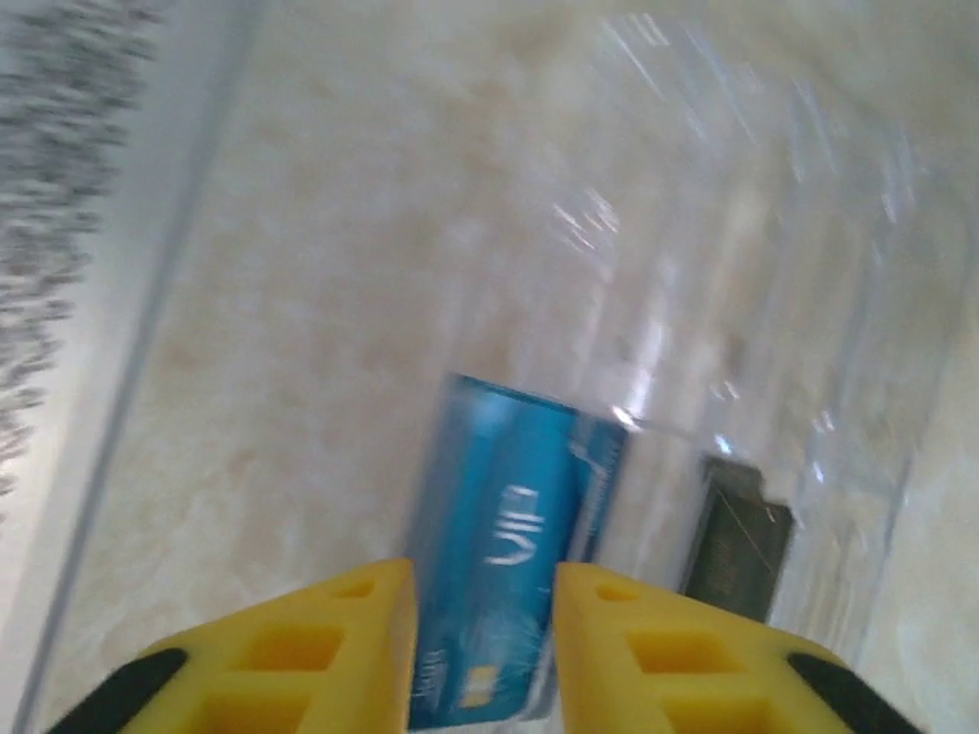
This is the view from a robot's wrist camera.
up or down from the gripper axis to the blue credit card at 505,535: Down.
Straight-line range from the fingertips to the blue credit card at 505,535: 5.9 centimeters.
